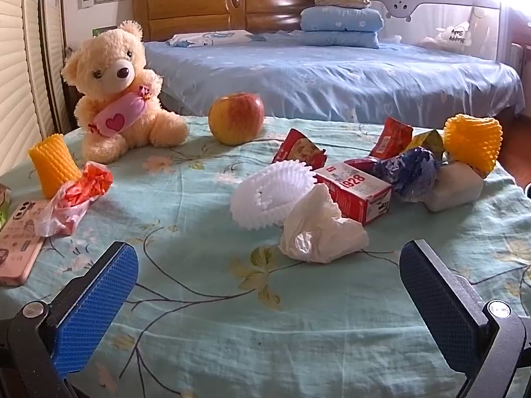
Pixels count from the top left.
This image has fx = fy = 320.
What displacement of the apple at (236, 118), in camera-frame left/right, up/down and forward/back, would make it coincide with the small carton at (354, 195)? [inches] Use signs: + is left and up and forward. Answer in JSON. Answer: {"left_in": -5.3, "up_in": -3.7, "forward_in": -6.9}
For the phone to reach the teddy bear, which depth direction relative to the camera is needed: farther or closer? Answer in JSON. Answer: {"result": "farther"}
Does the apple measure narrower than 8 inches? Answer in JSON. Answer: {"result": true}
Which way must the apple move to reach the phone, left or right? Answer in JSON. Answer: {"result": "left"}
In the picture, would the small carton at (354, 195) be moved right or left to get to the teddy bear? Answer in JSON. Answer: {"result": "left"}
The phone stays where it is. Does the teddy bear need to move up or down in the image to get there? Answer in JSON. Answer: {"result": "down"}
